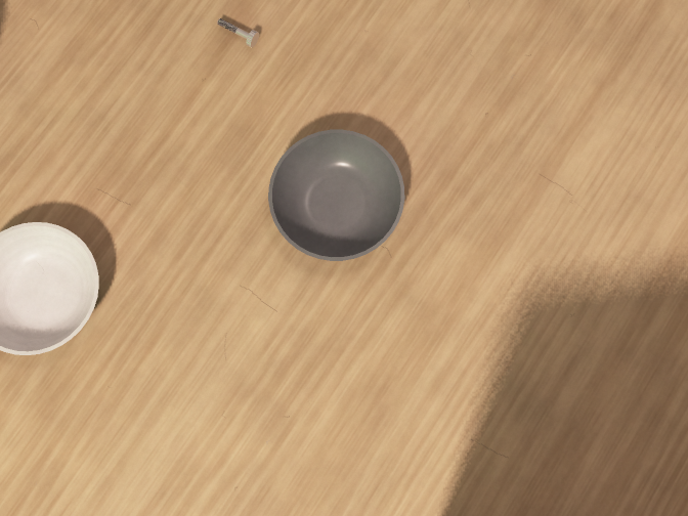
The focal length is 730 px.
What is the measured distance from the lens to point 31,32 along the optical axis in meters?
0.652

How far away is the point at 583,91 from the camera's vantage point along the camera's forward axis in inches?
24.80

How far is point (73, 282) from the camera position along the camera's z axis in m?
0.604

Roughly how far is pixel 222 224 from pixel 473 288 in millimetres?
214

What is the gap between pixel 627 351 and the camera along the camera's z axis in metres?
0.586

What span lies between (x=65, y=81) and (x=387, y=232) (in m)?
0.313

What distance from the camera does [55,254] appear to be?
60.6cm

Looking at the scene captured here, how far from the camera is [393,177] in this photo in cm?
59.4

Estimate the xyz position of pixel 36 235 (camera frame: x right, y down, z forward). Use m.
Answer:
(-0.247, -0.018, 0.597)

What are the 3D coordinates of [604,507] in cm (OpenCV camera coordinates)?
(20.2, 19.3, 56.3)

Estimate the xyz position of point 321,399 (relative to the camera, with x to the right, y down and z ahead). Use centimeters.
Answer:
(-1.7, 11.3, 58.5)

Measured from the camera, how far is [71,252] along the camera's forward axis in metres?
0.601

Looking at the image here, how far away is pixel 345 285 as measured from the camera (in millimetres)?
602

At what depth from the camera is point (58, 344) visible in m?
0.569

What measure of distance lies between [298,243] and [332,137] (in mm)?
92

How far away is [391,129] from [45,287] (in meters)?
0.315

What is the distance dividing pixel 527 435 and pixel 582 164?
0.231 meters
